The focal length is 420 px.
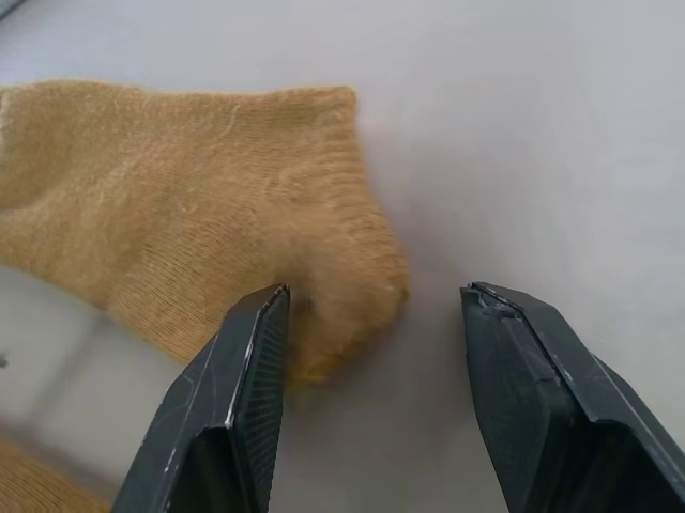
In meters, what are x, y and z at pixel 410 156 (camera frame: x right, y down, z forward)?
(0.020, -0.027, 0.116)

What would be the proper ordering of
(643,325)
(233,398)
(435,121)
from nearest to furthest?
1. (233,398)
2. (643,325)
3. (435,121)

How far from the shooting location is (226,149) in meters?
0.124

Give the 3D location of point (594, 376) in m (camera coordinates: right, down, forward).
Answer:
(0.038, 0.018, 0.061)

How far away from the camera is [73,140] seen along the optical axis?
139mm

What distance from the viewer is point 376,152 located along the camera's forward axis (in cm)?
11.7

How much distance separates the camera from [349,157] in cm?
11.2

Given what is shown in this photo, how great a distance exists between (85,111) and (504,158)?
13.5 cm

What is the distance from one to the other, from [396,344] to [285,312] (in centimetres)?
2.7

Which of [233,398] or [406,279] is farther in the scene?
[406,279]

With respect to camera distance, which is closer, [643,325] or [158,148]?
[643,325]

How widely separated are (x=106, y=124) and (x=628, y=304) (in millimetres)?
159

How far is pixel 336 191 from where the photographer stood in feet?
0.351

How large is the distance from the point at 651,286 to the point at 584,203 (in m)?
0.025

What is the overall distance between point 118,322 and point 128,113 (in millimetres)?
70

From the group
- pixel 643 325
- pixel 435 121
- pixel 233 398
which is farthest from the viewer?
pixel 435 121

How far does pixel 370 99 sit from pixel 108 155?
0.276ft

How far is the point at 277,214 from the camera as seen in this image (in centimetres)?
10.7

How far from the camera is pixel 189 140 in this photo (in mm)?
128

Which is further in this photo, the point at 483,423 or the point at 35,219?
the point at 35,219

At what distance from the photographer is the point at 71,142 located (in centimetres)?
13.9

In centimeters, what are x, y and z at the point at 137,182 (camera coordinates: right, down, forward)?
(-5.8, -2.2, 12.4)

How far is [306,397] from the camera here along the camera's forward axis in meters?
0.095
